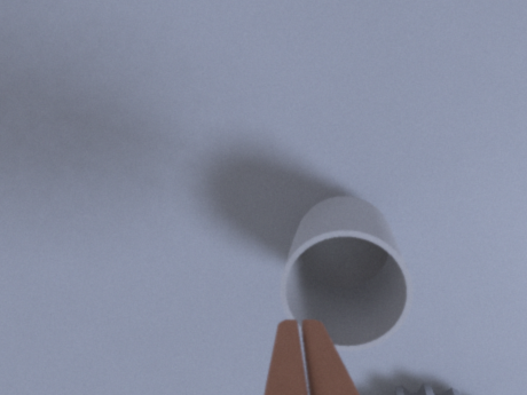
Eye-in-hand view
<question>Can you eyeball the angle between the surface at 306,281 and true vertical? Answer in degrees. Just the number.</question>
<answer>1</answer>
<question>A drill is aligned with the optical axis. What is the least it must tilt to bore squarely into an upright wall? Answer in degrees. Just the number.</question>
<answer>75</answer>
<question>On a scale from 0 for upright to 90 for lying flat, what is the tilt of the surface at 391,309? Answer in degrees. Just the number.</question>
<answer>0</answer>
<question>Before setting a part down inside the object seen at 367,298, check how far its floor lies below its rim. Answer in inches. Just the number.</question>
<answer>1.5</answer>
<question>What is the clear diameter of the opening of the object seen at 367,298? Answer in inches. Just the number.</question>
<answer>1.1</answer>
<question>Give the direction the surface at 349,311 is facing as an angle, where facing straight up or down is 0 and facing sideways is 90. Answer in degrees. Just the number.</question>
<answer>89</answer>
